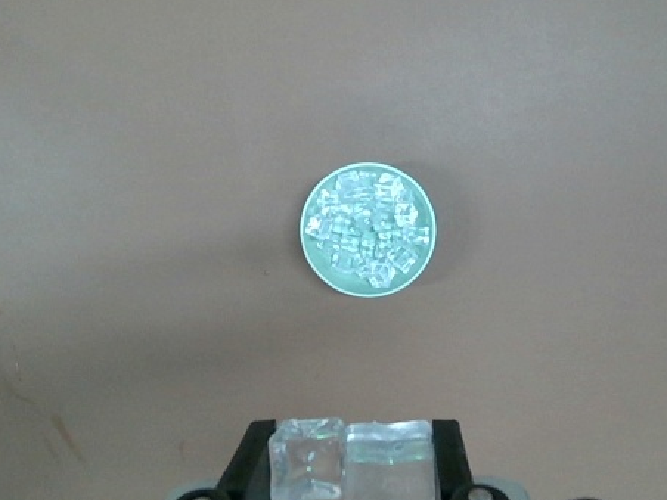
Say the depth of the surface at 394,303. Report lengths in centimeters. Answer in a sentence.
The surface at 394,303 sits 62.5 cm from the camera.
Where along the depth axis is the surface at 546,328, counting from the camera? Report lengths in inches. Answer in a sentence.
In camera coordinates, the surface at 546,328 has a depth of 24.1 in.
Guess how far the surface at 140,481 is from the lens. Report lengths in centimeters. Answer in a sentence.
Relative to the camera, the surface at 140,481 sits at a depth of 69.3 cm.
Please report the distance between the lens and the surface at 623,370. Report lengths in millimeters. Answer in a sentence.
Seen from the camera, the surface at 623,370 lies at a depth of 611 mm.
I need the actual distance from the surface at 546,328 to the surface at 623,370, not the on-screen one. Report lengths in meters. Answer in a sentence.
In the real scene, the surface at 546,328 and the surface at 623,370 are separated by 0.102 m, point to point.
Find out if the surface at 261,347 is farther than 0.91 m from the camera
No
